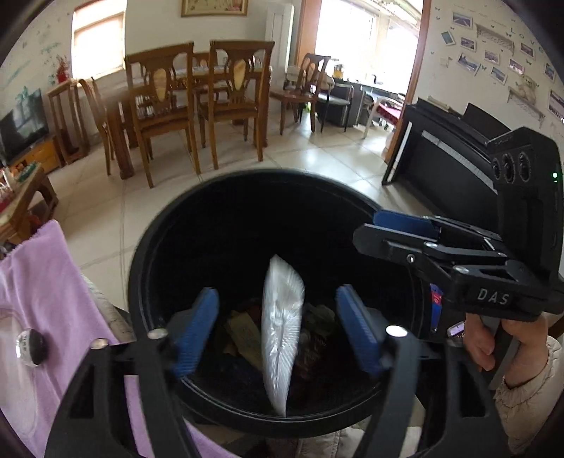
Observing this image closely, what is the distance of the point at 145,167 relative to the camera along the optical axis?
1.35 meters

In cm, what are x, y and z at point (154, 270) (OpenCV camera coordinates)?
(-11.1, 3.2, 17.3)

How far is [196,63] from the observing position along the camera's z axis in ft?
7.19

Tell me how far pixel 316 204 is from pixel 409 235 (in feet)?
0.63

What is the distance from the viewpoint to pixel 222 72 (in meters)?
1.15

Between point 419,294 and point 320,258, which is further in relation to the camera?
point 320,258

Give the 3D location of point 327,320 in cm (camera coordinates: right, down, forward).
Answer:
(8.6, 14.7, 34.6)

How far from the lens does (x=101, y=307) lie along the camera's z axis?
0.12 m

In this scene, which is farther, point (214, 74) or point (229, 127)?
point (229, 127)

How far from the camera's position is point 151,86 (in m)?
0.96

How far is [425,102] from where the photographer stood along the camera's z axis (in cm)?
112.6

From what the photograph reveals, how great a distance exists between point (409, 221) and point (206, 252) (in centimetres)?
23.2

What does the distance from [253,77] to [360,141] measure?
1.78 meters

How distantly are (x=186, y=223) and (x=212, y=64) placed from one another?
140.9 cm

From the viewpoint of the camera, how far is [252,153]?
1915mm

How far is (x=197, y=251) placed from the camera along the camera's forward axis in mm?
253

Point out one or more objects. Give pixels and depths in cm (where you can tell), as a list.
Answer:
- silver bag (282, 324)
- purple cloth (42, 282)
- bin (141, 254): 16.5 cm

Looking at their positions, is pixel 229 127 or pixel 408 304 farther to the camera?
pixel 229 127
